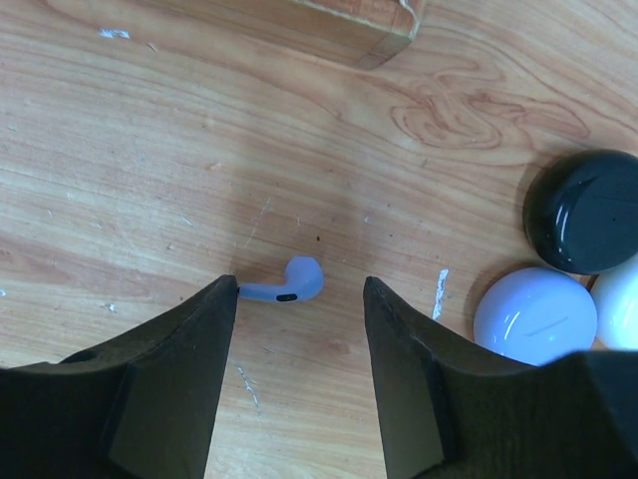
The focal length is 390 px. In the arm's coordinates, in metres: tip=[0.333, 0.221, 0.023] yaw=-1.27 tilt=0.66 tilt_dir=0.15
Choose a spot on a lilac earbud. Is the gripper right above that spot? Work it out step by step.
Lilac earbud: at (304, 273)
Going straight down, the gripper lands at: (298, 285)
Gap right in the picture ≈ 0.002 m
Gap up in the picture ≈ 0.004 m
Picture right, in the arm's axes = (cos(yaw), sin(yaw)) = (cos(-1.27), sin(-1.27)) = (0.296, -0.955)
Picture up, in the arm's axes = (-sin(yaw), cos(yaw)) = (0.955, 0.296)
Move = gap right * picture right + gap up * picture up = 0.002 * (0.296, -0.955) + 0.004 * (0.955, 0.296) = (0.004, -0.001) m
Target = tip + move = (0.333, 0.221) + (0.004, -0.001) = (0.337, 0.220) m
Length of the move = sqrt(0.004^2 + (-0.001)^2) = 0.004 m
Lined up (within 0.02 m)? 0.004 < 0.02, so yes
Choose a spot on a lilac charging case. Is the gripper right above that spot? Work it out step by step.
Lilac charging case: at (534, 318)
Going straight down, the gripper lands at: (298, 285)
Gap right in the picture ≈ 0.092 m
Gap up in the picture ≈ -0.012 m
Picture right, in the arm's axes = (cos(yaw), sin(yaw)) = (cos(-1.27), sin(-1.27)) = (0.296, -0.955)
Picture up, in the arm's axes = (-sin(yaw), cos(yaw)) = (0.955, 0.296)
Move = gap right * picture right + gap up * picture up = 0.092 * (0.296, -0.955) + (-0.012) * (0.955, 0.296) = (0.016, -0.091) m
Target = tip + move = (0.333, 0.221) + (0.016, -0.091) = (0.349, 0.130) m
Length of the move = sqrt(0.016^2 + (-0.091)^2) = 0.092 m
Lined up (within 0.02 m)? 0.092 >= 0.02, so no
